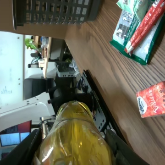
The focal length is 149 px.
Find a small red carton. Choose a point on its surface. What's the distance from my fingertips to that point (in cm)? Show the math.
Where the fingertips would meet: at (72, 136), depth ≈ 9.5 cm
Small red carton: at (157, 100), depth ≈ 26.1 cm
Ahead = object depth − fingertip depth = 26.1 − 9.5 = 16.6 cm
Right of the fingertips ≈ 14.9 cm
Down from the fingertips ≈ -0.3 cm
Distance = √(ahead² + right² + down²) = √(16.6² + 14.9² + (-0.3)²) = 22.3 cm
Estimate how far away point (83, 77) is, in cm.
58.0
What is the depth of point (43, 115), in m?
0.42
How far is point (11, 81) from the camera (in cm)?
297.4
